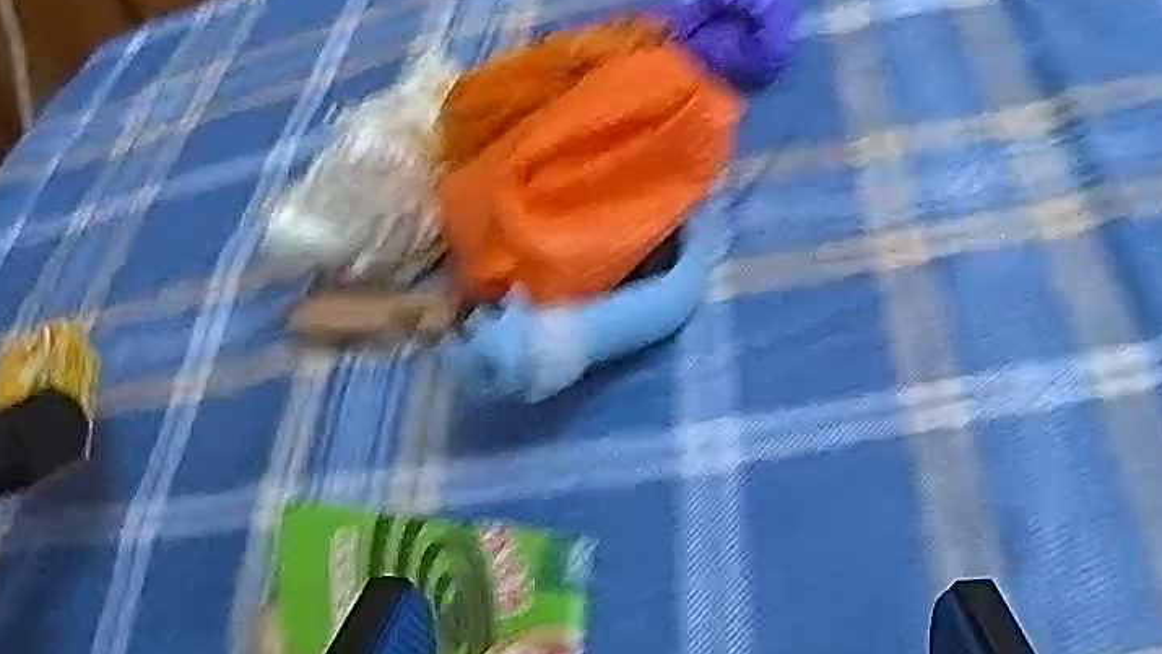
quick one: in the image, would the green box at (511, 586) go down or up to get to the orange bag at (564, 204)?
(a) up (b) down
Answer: (a)
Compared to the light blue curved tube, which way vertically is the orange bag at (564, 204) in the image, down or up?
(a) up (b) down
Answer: (a)
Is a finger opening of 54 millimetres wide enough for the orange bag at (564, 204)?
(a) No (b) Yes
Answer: (b)
